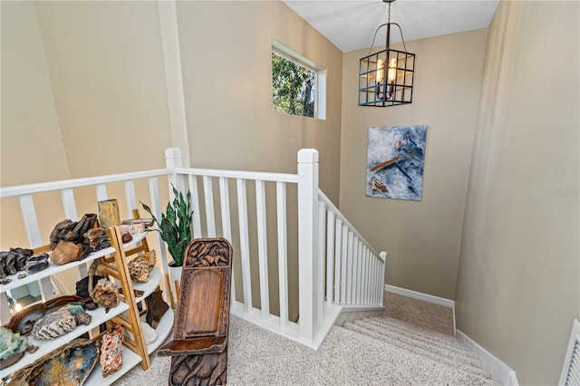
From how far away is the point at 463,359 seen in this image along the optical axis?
1.89 metres

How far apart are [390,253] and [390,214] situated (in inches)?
26.0

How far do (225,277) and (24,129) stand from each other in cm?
206

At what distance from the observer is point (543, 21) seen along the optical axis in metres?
1.39

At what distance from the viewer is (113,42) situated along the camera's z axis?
1.94m

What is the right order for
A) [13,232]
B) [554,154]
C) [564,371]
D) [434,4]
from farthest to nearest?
[434,4] > [13,232] > [554,154] > [564,371]

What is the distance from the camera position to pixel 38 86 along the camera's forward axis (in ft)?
6.77

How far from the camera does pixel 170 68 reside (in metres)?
1.74

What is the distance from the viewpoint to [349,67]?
3920 millimetres

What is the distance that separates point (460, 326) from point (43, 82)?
4775mm

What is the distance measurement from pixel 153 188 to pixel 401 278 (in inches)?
157

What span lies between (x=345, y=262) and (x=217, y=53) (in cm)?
193

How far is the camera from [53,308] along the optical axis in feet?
3.65

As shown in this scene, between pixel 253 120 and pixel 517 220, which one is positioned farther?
pixel 253 120

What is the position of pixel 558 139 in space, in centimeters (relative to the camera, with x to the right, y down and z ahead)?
(122, -25, 115)

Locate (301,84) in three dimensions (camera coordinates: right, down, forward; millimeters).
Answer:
(143, -1364, 3188)

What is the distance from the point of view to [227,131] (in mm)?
2098

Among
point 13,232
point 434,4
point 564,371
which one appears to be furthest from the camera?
point 434,4

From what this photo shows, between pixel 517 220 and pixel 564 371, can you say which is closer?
pixel 564 371

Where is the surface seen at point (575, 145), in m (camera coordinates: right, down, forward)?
(1.15, -0.19, 1.02)

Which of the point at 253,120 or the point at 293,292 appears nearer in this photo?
the point at 253,120

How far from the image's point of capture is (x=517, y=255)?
1473mm

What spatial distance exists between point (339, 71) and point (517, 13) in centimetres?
233
